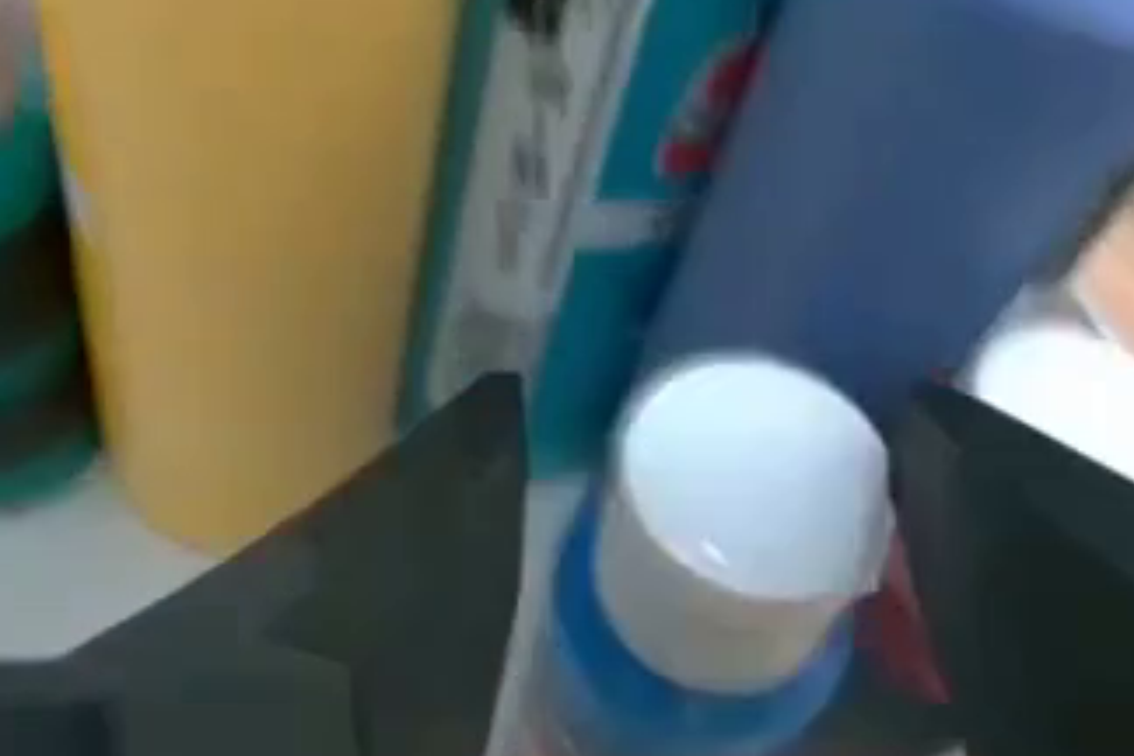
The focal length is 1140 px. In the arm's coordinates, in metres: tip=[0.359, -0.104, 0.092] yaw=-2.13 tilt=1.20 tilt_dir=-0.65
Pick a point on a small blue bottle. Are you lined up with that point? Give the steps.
Small blue bottle: at (701, 582)
Spot straight below the gripper: (730, 469)
Offset right in the image ≈ -0.003 m
Offset up in the image ≈ -0.012 m
Image right, in the arm's axes = (cos(yaw), sin(yaw)) = (cos(-2.13), sin(-2.13)) = (-0.531, -0.848)
Image up, in the arm's axes = (-sin(yaw), cos(yaw)) = (0.848, -0.531)
Move = offset right × image right + offset up × image up = -0.003 × (-0.531, -0.848) + (-0.012) × (0.848, -0.531) = (-0.009, 0.009) m
New position = tip + move = (0.359, -0.104) + (-0.009, 0.009) = (0.350, -0.095) m
Distance to move = √((-0.009)² + 0.009²) = 0.013 m
Lined up (within 0.02 m)? 0.013 < 0.02, so yes
